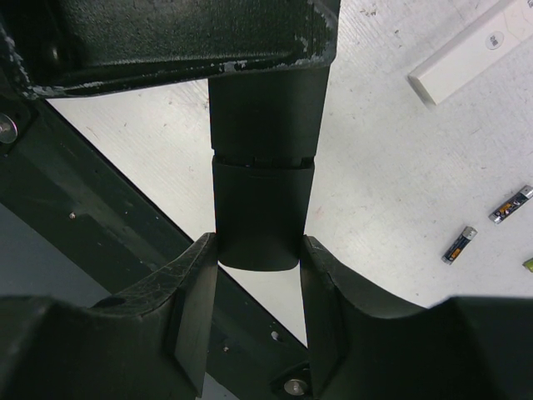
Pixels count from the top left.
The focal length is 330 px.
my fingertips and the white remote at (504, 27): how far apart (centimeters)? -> 23.4 cm.
